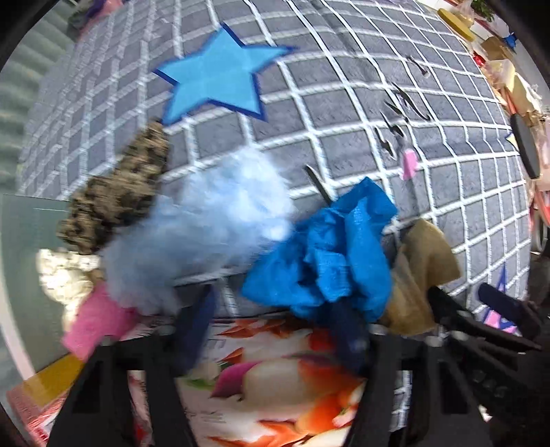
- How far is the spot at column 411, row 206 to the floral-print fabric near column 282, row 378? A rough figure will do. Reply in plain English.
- Roughly 14 cm in a straight line.
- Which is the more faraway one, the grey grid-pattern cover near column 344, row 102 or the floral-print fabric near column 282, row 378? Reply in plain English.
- The grey grid-pattern cover, by depth.
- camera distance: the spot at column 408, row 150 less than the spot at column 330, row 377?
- No.
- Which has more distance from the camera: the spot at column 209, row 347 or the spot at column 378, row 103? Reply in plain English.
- That's the spot at column 378, row 103.
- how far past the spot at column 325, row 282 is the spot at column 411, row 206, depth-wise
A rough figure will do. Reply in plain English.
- About 4 cm.
